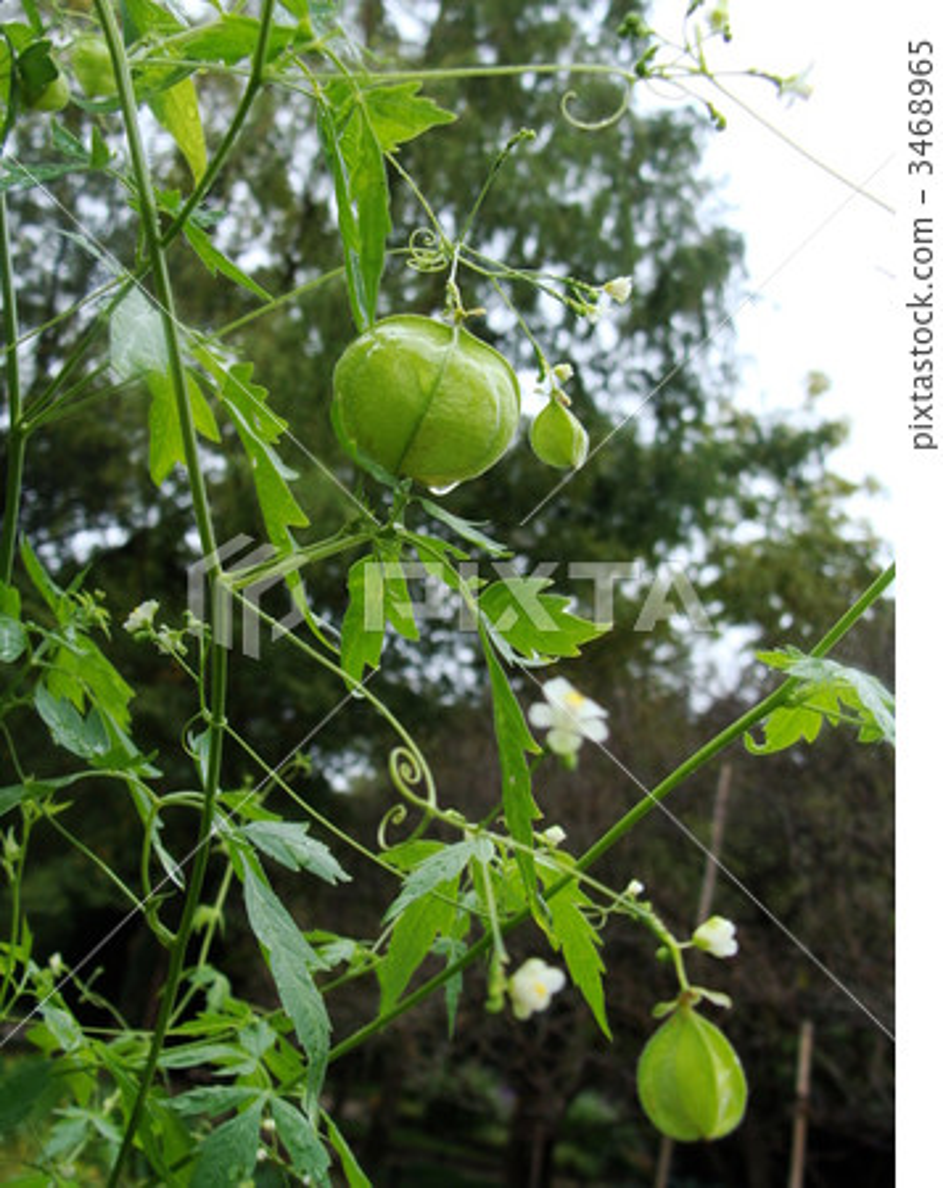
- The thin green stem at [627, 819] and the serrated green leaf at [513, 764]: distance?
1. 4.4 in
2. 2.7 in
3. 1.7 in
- 3. 1.7 in
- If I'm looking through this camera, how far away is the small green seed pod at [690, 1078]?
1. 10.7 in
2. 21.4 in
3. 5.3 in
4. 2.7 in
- 1. 10.7 in
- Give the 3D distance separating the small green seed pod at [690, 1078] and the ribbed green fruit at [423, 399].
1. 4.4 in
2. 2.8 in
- 1. 4.4 in
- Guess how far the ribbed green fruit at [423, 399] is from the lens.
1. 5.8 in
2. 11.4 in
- 2. 11.4 in
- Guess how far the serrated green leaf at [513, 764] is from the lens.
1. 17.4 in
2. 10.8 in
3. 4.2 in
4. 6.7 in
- 2. 10.8 in
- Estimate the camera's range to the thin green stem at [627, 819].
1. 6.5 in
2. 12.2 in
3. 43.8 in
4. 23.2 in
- 2. 12.2 in
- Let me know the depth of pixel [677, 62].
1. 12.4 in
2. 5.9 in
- 1. 12.4 in
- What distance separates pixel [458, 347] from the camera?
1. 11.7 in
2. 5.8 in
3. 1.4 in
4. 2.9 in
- 1. 11.7 in
